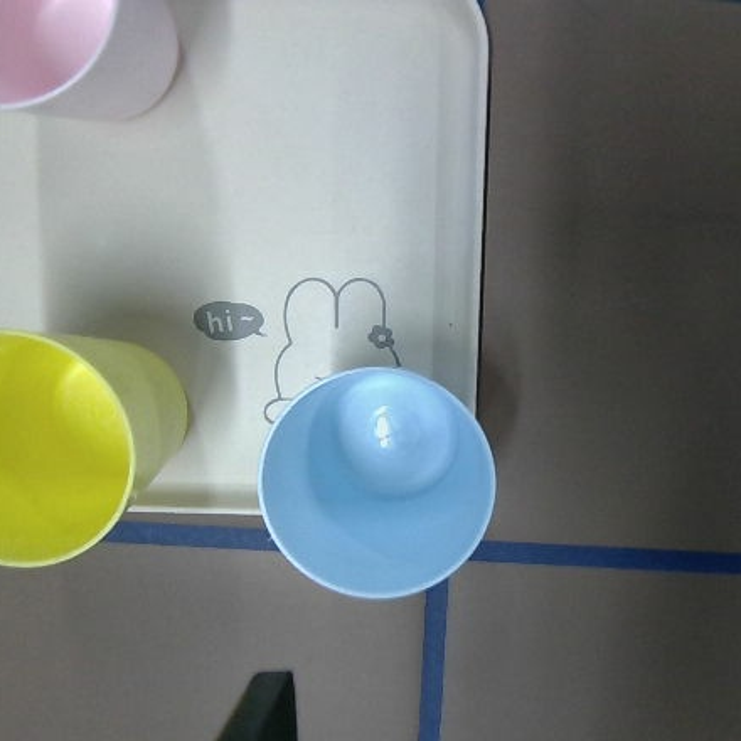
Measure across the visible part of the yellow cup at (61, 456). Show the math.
Physical size ≈ 7.2 cm
Opposite edges: (61, 337), (61, 561)
Size in pixels = 561 - 337 = 224 px
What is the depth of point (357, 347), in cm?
32.3
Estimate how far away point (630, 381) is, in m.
0.327
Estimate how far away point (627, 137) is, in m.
0.312
